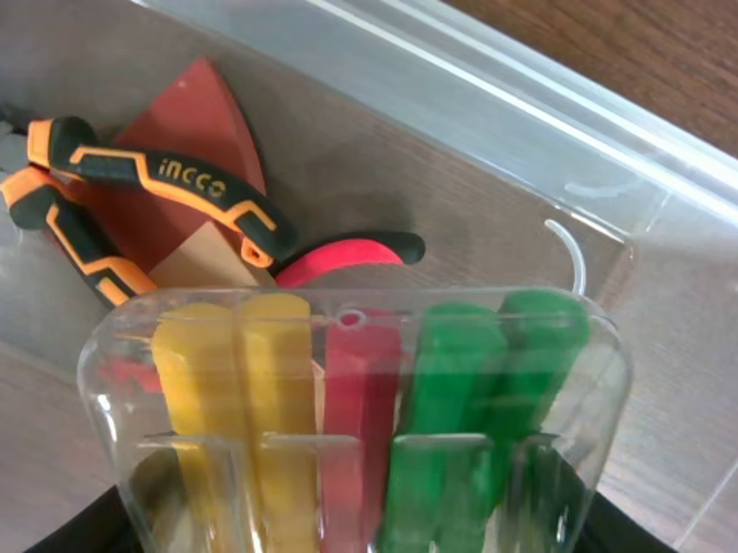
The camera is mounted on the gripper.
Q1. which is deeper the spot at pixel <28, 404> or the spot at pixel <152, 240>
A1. the spot at pixel <28, 404>

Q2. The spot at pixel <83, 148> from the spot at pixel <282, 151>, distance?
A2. approx. 0.071 meters

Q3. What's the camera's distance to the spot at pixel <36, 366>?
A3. approx. 0.217 meters

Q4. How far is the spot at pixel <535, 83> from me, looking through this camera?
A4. approx. 0.189 meters

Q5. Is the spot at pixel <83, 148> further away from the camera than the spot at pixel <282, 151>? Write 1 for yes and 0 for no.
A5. 0

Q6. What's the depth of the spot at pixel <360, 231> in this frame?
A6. approx. 0.202 meters

